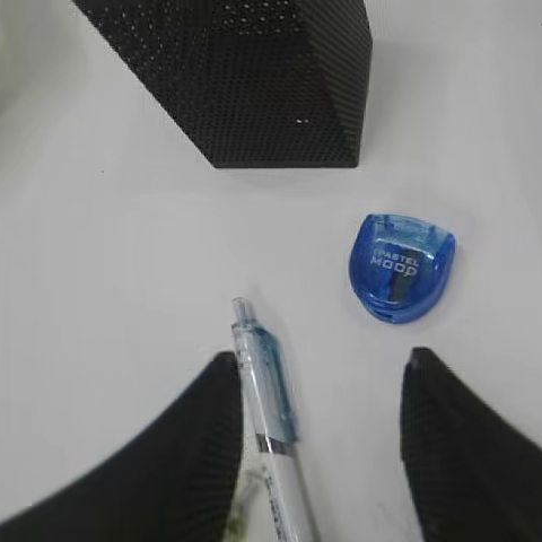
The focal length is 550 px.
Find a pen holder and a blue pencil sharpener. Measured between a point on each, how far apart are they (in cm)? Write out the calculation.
Pen holder: pixel (254, 68), depth: about 19.3 cm
Blue pencil sharpener: pixel (402, 268), depth: about 20.8 cm
Gap across the image: about 8.8 cm
Depth gap = 20.8 - 19.3 = 1.5 cm
Straight-line distance = sqrt(gap across the image^2 + depth gap^2) = sqrt(8.8^2 + 1.5^2) = 8.9 cm
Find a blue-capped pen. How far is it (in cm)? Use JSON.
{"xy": [267, 385], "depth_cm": 21.3}
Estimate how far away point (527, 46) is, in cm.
24.7
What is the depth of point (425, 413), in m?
0.099
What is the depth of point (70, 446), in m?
0.235
